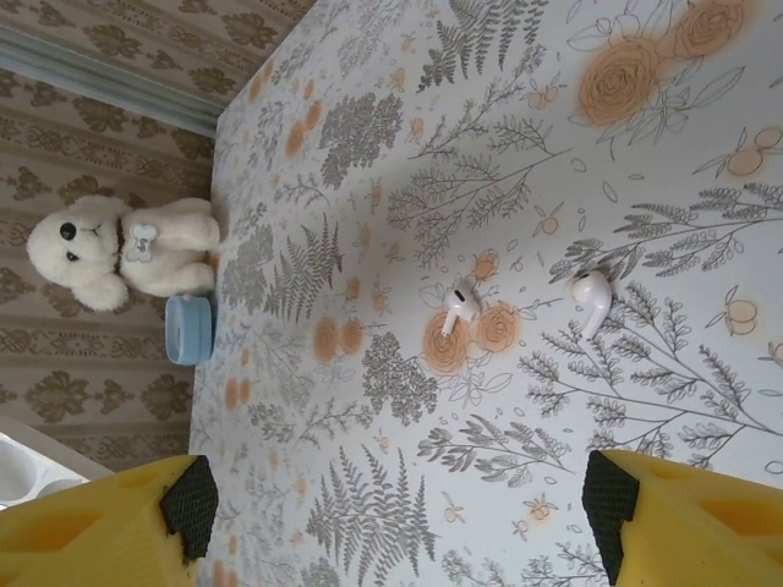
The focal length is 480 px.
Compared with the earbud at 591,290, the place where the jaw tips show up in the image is lower.
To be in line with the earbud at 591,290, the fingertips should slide 9 centimeters right.
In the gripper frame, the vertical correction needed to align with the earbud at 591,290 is 2 centimeters down.
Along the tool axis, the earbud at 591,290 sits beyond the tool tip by 13 centimeters.
